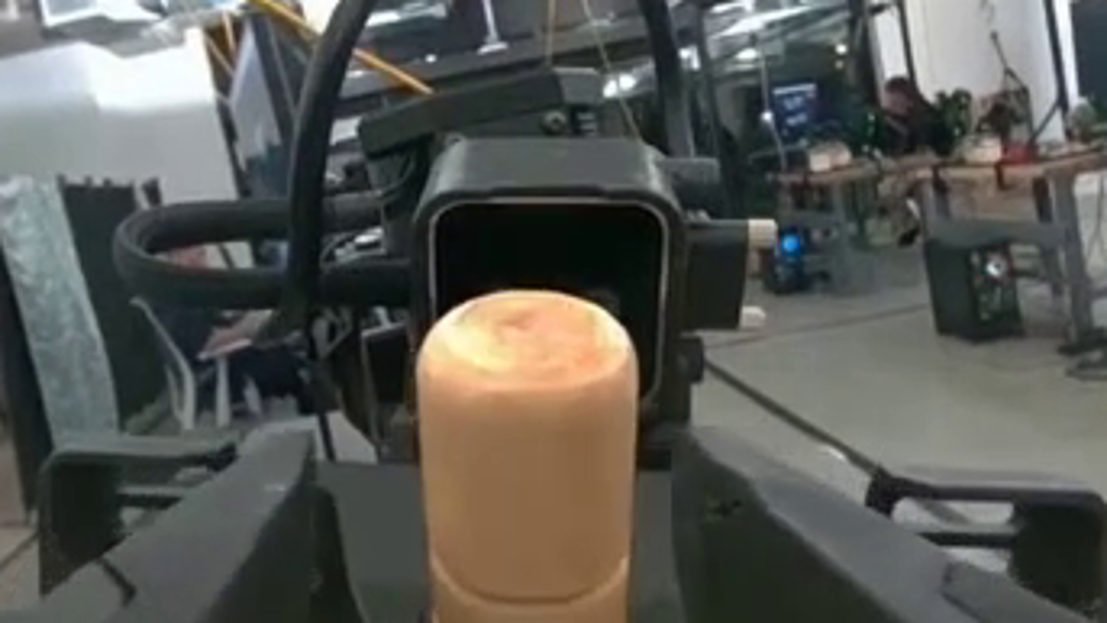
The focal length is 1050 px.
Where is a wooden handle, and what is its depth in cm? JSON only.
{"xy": [524, 395], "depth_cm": 7.8}
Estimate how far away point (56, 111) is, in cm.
591.2
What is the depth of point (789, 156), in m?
6.14
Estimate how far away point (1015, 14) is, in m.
5.51
